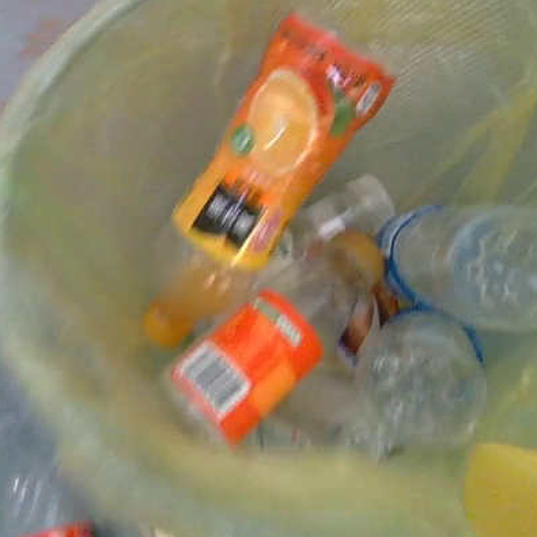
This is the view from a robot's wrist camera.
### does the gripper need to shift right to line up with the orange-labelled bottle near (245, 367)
Yes

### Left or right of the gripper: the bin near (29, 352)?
Left

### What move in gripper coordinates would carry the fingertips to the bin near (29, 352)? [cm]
5.5 cm left, 2.7 cm down and 7.2 cm forward

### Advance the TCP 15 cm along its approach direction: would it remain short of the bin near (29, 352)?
No

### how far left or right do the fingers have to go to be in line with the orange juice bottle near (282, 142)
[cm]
4.0 cm right

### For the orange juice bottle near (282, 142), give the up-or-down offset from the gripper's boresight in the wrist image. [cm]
1.4 cm up

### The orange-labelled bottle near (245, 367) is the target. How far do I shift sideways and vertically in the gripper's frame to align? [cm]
2.5 cm right and 10.1 cm down

